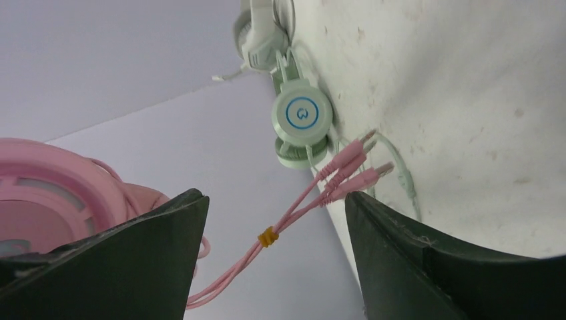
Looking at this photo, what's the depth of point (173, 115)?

approx. 0.884 metres

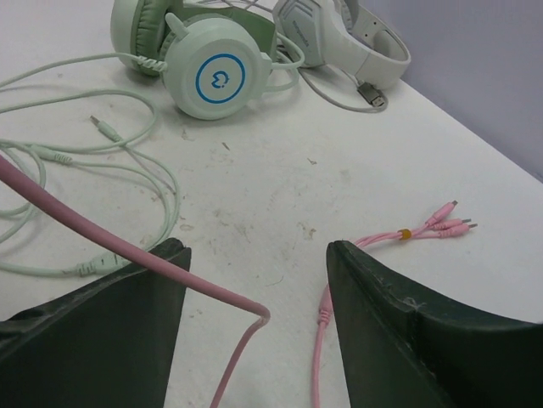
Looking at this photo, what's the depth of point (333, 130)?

approx. 0.443 metres

